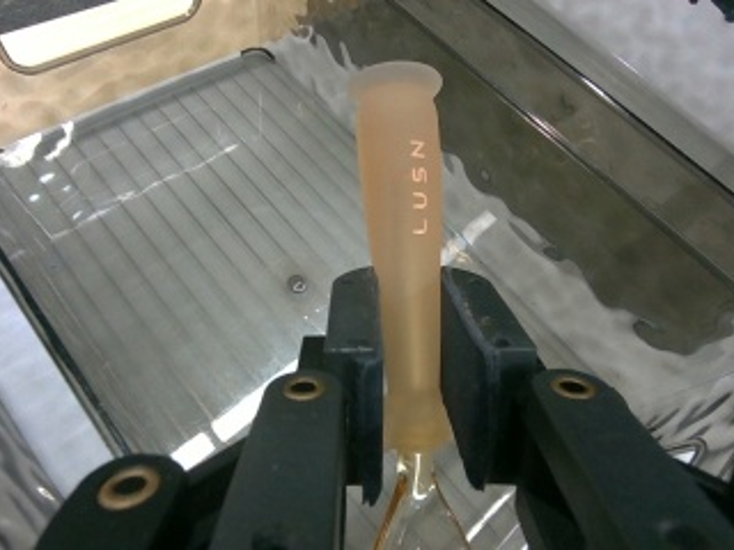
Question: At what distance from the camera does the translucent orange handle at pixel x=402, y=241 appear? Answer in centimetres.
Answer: About 9.3 centimetres

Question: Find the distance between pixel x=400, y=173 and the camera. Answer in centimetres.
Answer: About 9.3 centimetres

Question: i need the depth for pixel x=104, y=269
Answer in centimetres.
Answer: About 19.5 centimetres

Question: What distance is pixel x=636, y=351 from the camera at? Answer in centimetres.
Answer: About 18.3 centimetres

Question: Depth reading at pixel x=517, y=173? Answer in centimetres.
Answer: About 18.5 centimetres

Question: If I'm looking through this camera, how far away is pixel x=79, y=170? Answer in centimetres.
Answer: About 21.4 centimetres

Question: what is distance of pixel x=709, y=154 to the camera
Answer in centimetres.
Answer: About 28.6 centimetres

